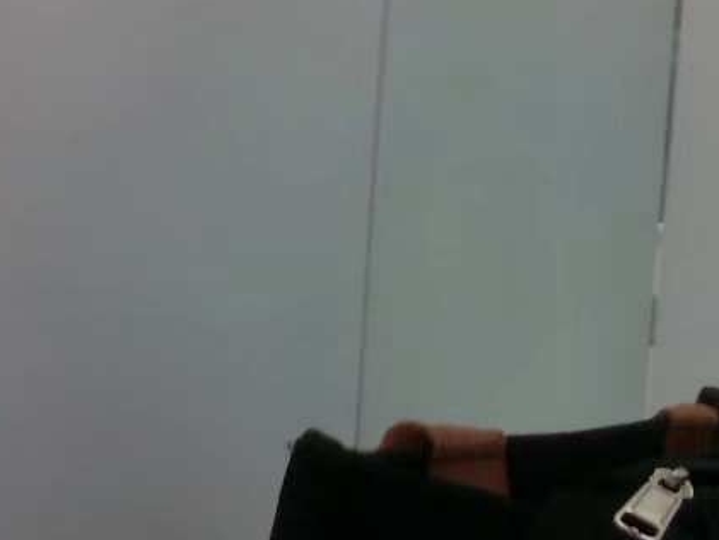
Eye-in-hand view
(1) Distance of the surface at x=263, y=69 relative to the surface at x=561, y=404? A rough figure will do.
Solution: ~39cm
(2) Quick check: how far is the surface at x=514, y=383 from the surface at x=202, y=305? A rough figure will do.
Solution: ~30cm
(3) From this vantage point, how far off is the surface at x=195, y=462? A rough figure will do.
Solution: ~51cm
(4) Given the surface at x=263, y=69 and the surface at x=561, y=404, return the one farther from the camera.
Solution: the surface at x=561, y=404
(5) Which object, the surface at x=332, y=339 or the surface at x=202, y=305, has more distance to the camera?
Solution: the surface at x=332, y=339
